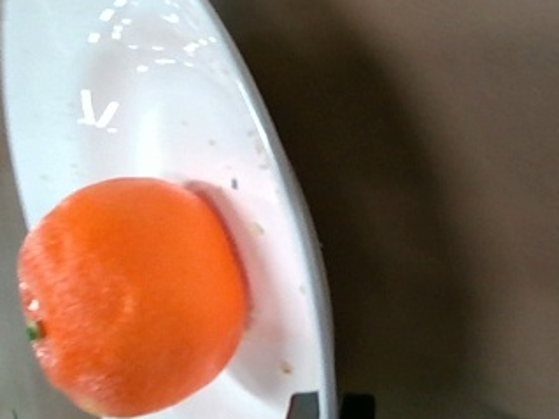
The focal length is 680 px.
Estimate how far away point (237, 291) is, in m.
0.205
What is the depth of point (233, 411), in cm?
23.3
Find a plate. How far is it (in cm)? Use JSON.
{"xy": [125, 74], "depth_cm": 22.7}
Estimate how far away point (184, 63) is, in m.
0.207
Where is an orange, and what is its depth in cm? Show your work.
Location: (134, 291)
Edges: (104, 180), (164, 408)
Size in pixels = √((164 − 104)² + (408 − 180)²) = 236 px
Physical size ≈ 6.8 cm
Distance = focal length × physical size / size in pixels = 680 × 6.8 / 236 = 19.6 cm
